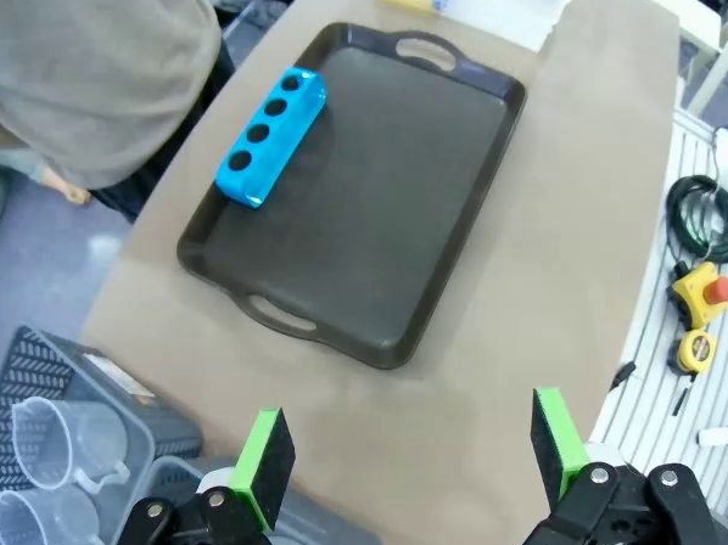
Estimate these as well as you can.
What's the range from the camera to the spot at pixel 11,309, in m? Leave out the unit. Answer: 1.544
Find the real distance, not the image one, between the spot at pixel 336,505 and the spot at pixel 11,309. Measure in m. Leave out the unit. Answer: 1.931
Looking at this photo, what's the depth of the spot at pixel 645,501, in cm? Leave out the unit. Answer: 7.7
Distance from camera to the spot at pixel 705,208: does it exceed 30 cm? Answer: Yes
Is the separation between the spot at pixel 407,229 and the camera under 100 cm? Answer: Yes
